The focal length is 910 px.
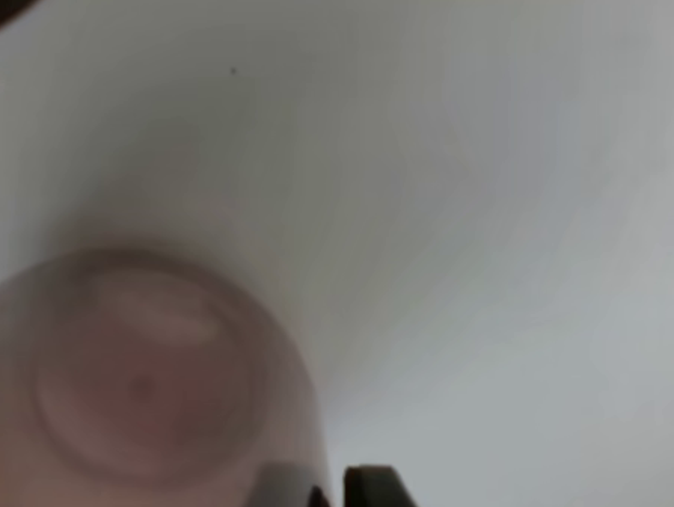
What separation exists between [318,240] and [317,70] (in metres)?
0.03

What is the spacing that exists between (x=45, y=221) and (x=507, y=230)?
7.4 centimetres

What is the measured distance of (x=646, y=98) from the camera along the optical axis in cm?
14.0

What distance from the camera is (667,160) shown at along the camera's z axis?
0.470 feet

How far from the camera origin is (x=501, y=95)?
139 mm

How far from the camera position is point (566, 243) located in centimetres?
14.8

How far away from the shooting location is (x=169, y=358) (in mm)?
153

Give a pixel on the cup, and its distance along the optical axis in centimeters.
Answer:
(136, 423), 15.6 centimeters

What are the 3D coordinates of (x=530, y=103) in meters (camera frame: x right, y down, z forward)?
(0.029, -0.022, 0.140)

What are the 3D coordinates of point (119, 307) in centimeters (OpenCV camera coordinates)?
(-3.6, 0.9, 15.0)

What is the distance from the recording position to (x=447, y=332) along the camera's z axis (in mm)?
153

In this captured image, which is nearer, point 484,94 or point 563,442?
point 484,94

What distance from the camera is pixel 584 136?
0.14m

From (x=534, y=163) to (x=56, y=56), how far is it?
0.07 meters

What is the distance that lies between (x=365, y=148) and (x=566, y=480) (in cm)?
7.0

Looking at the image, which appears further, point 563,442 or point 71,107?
point 563,442

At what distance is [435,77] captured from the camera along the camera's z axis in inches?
5.45
